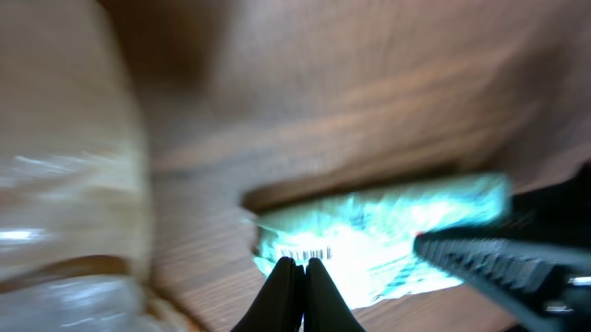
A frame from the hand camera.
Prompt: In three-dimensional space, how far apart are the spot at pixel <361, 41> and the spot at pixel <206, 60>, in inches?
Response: Around 2.2 in.

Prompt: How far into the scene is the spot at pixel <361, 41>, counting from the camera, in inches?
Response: Around 4.3 in.

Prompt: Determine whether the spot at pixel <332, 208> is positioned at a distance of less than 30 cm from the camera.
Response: Yes.

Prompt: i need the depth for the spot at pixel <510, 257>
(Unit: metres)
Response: Around 0.145 m.

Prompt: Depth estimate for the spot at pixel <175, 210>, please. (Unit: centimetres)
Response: Around 12.6 cm.

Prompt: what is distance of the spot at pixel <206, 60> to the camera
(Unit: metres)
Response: Around 0.098 m.

